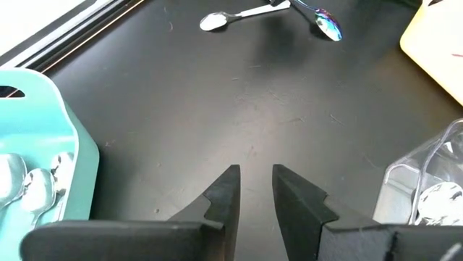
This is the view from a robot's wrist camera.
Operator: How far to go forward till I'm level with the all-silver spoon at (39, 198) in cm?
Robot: 12.3
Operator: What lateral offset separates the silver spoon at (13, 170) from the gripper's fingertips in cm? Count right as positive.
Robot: -26.5
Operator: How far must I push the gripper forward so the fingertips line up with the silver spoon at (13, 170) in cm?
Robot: 14.0
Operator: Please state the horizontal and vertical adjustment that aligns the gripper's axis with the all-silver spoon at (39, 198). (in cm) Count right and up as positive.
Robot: (-23.0, -10.3)
